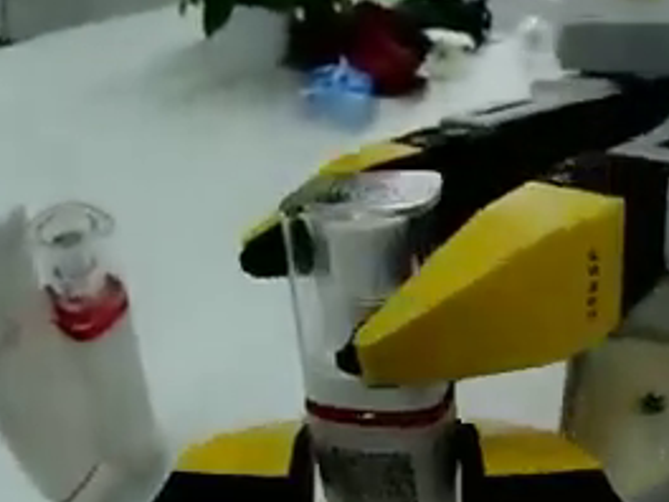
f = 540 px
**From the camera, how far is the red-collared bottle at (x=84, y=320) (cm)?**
Roughly 22.1 centimeters.

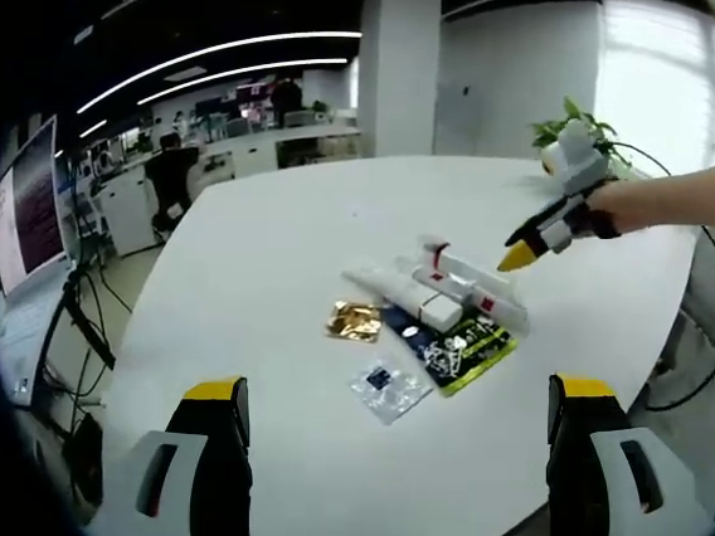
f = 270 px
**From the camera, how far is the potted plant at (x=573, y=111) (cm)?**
Roughly 63.2 centimeters.

